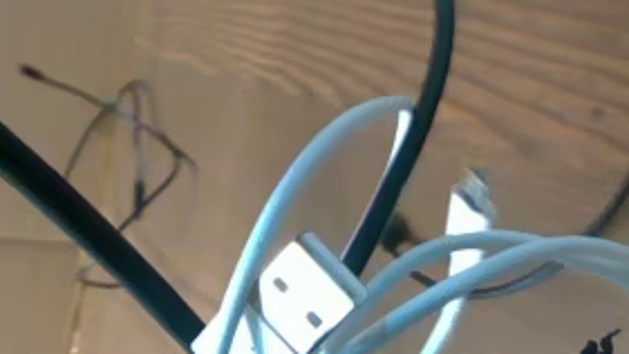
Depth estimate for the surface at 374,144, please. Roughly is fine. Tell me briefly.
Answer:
In this image, the depth of the surface at 374,144 is roughly 45 cm.
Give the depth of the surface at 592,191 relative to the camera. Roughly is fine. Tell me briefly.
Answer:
From where the picture was taken, the surface at 592,191 is about 31 cm away.
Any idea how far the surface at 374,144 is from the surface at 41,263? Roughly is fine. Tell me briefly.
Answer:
Measured in 3D, the distance from the surface at 374,144 to the surface at 41,263 is 63 cm.
